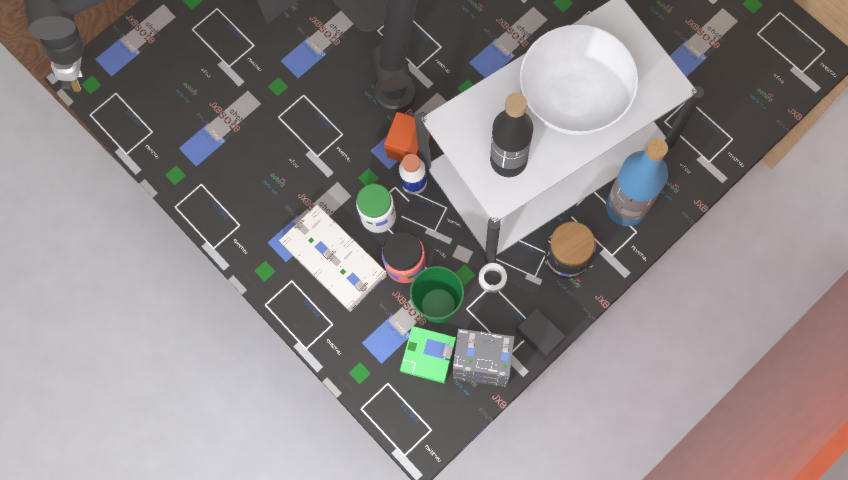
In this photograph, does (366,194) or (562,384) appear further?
(562,384)

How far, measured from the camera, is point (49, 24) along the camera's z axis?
1325 millimetres

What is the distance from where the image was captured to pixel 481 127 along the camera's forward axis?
162.6cm

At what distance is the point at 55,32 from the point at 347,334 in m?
0.72

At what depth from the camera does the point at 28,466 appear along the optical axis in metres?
2.35

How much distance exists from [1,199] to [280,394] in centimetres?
87.1

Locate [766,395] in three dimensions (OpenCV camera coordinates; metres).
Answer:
(0.611, 0.277, 1.796)

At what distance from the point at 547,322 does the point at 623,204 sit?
9.42 inches

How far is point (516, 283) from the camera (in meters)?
1.80

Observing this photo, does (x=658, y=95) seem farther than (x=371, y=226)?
No

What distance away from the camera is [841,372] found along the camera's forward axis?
1400 millimetres

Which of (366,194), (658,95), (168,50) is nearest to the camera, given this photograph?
(658,95)

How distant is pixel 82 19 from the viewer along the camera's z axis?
6.196ft

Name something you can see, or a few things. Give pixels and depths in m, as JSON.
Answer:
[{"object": "bowl", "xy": [578, 79], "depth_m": 1.637}]

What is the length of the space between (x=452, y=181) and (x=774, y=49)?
660 millimetres

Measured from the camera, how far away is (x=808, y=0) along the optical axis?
1.89 m

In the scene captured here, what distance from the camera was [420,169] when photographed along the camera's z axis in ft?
5.78

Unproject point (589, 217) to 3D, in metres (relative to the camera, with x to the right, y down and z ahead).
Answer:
(0.300, -0.041, 1.824)
